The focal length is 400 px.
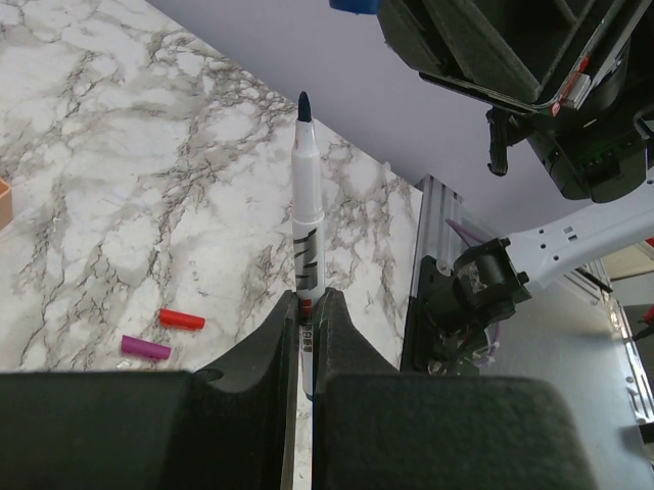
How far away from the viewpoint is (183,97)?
538mm

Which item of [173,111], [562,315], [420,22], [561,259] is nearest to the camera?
[420,22]

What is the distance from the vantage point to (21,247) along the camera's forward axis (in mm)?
339

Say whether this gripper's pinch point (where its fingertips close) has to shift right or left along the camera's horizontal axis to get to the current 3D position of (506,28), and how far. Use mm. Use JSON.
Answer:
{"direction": "right", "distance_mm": 58}

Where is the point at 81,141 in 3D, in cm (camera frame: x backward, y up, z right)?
(-42.2, 11.6, -26.6)

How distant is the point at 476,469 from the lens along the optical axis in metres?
0.030

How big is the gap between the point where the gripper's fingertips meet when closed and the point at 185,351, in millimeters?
261

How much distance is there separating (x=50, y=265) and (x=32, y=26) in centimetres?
32.4

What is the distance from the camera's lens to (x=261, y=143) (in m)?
0.572

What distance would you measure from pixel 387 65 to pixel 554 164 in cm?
44.6

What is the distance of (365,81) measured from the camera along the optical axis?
659mm

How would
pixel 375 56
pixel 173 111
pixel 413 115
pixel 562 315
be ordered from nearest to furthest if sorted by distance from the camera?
1. pixel 173 111
2. pixel 375 56
3. pixel 413 115
4. pixel 562 315

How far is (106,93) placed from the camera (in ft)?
1.554

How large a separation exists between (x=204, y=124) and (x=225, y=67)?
14.6 cm

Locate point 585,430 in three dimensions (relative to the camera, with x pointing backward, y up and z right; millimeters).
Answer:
(-615, -280, 395)

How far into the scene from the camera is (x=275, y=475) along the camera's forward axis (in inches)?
2.75

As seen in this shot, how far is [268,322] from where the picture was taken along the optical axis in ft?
0.362

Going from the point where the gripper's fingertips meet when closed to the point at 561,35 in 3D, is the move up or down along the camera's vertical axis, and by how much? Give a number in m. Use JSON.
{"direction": "up", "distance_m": 0.083}

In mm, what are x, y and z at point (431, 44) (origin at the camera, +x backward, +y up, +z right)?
(-123, 64, 31)

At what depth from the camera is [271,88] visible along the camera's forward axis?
0.659m

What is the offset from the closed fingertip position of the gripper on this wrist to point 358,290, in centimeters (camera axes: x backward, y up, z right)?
(-37.1, -3.3, 4.3)

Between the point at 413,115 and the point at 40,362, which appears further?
the point at 413,115

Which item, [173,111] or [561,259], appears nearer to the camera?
[561,259]

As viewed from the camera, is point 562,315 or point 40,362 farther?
point 562,315

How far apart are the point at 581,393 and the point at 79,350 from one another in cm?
72.7

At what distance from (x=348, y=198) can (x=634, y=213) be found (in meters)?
0.353

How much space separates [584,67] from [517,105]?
0.022 metres
